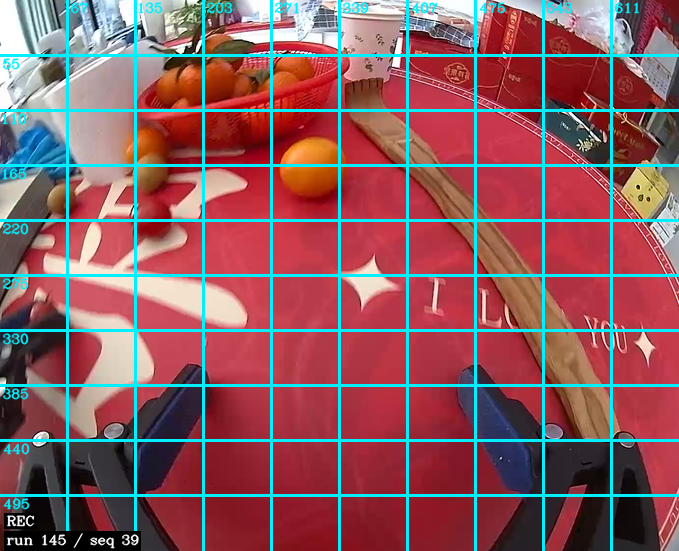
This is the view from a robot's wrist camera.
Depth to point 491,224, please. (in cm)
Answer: 14.9 cm
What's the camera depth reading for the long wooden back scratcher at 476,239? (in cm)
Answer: 14.5 cm
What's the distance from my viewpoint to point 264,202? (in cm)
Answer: 16.6 cm
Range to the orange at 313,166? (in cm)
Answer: 14.6 cm
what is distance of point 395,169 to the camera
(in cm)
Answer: 18.6 cm
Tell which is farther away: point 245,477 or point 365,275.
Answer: point 365,275
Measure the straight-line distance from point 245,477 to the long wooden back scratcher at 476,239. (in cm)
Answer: 15.2 cm
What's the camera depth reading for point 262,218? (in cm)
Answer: 16.0 cm
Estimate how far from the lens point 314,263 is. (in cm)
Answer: 14.4 cm
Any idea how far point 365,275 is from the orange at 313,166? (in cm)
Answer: 6.2 cm
